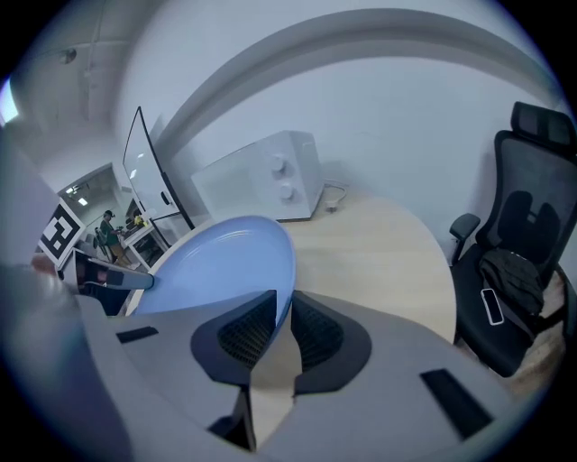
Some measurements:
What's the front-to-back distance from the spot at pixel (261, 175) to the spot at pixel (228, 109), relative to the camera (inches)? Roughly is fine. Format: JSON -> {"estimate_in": 11}
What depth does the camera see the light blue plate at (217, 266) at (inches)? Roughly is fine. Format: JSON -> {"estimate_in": 7}
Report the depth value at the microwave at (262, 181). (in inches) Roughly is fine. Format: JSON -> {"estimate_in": 15}
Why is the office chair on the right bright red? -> It isn't red; it's black.
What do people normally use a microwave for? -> It is normally used to heat or cook food quickly.
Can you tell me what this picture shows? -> A wide-angle view from a gripper shows a round-edged table with a blue plate and a white microwave on it, next to a black office chair, with a person in the background.
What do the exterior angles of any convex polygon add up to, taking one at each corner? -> They always add up to 360 degrees.
